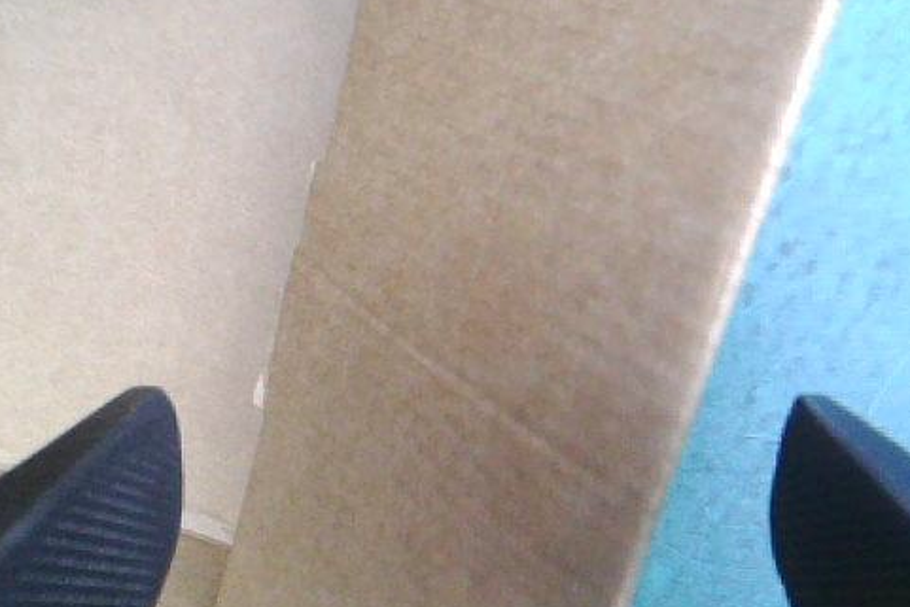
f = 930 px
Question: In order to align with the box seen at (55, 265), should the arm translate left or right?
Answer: Left

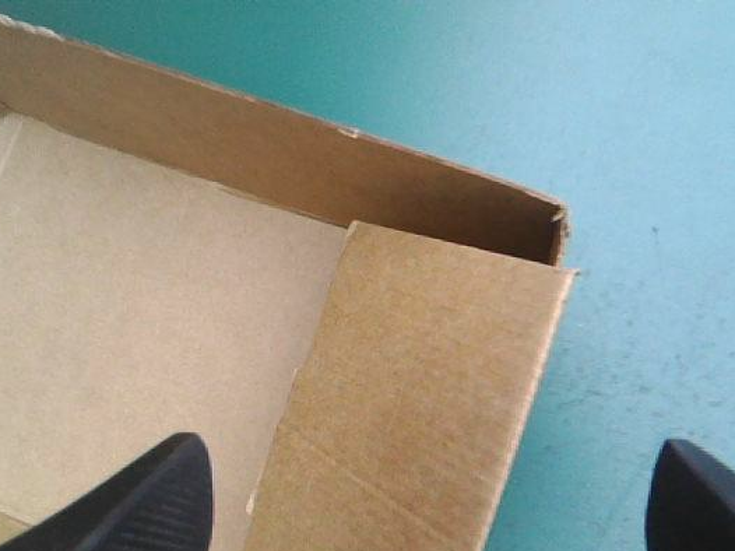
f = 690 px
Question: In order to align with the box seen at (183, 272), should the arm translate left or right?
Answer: Left

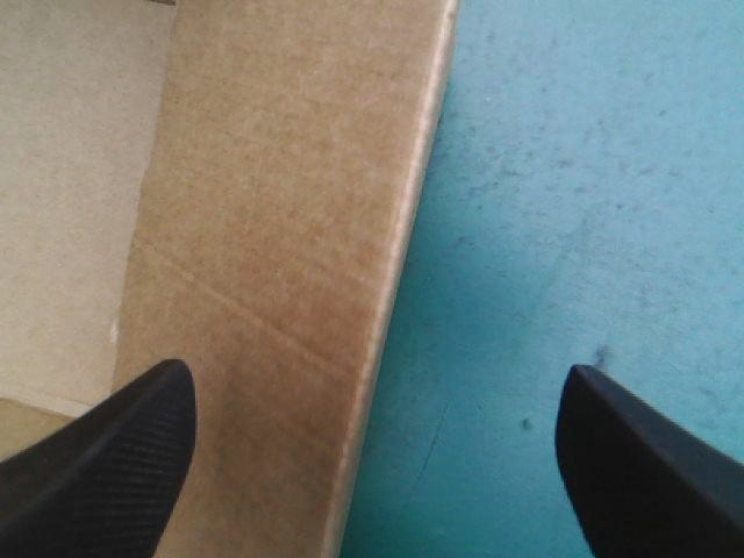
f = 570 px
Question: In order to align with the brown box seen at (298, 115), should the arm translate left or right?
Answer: Left

